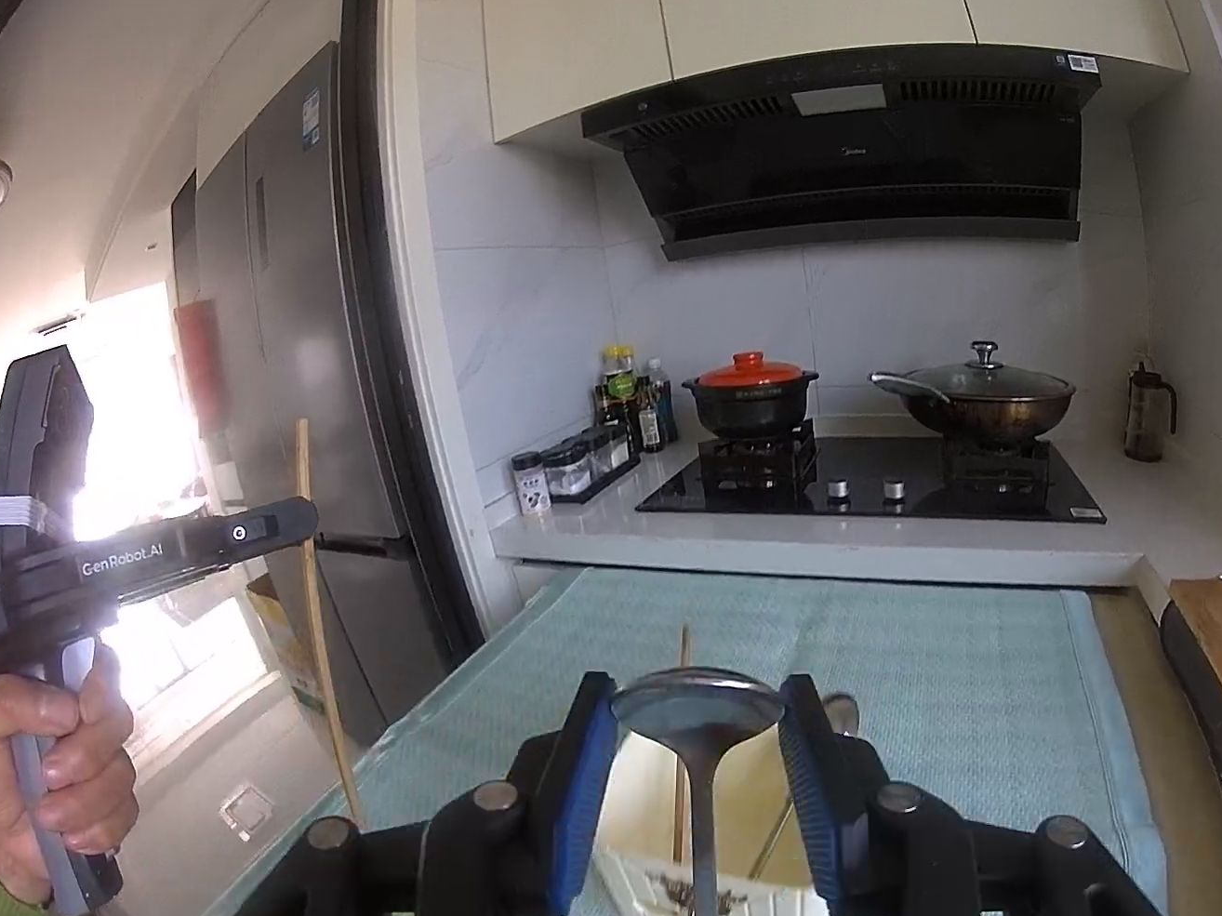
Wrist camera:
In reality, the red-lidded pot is 20.4 centimeters wide.
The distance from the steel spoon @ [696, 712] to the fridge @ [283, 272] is 128.6 centimeters.
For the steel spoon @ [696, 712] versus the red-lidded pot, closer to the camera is the steel spoon.
